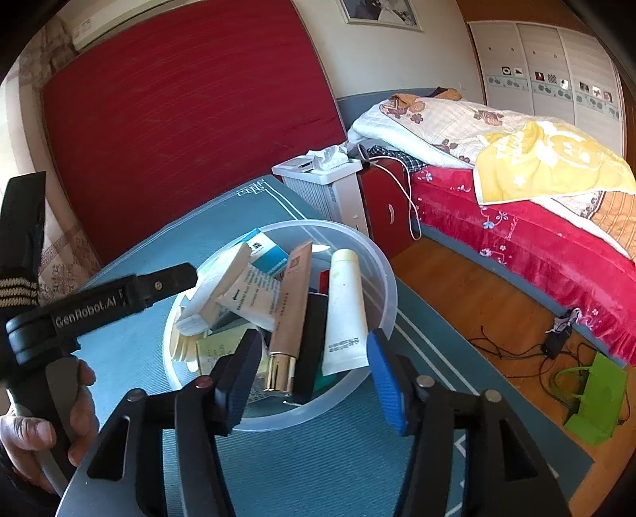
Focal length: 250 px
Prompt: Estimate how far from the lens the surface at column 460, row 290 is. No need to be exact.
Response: Its depth is about 101 cm.

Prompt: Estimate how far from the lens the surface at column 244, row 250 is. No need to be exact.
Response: Its depth is about 21 cm.

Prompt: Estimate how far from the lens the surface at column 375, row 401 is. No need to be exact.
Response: Its depth is about 16 cm.

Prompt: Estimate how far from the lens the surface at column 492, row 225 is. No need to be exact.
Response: Its depth is about 89 cm.

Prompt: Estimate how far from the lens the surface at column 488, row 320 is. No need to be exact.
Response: Its depth is about 85 cm.

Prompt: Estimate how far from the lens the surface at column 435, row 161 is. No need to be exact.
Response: Its depth is about 110 cm.

